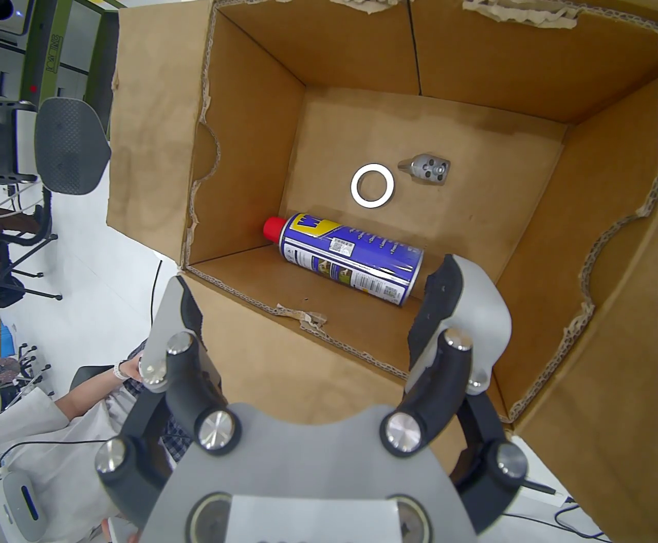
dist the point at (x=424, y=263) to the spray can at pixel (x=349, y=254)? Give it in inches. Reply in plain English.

Going straight from the point at (x=424, y=263) to the spray can at pixel (x=349, y=254) covers 3.9 in.

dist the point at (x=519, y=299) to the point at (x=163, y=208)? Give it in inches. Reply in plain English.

Going straight from the point at (x=519, y=299) to the point at (x=163, y=208) covers 13.3 in.

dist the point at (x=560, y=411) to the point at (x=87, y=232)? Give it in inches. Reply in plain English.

Going straight from the point at (x=560, y=411) to the point at (x=87, y=232) covers 92.2 in.

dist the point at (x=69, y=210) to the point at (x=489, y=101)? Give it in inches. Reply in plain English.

Going straight from the point at (x=69, y=210) to the point at (x=489, y=101) covers 98.5 in.

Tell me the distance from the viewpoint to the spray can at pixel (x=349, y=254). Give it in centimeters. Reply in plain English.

The estimated depth of the spray can at pixel (x=349, y=254) from the camera is 26.2 cm.

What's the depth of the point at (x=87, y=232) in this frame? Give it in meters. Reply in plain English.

Measured from the camera, the point at (x=87, y=232) is 1.654 m away.

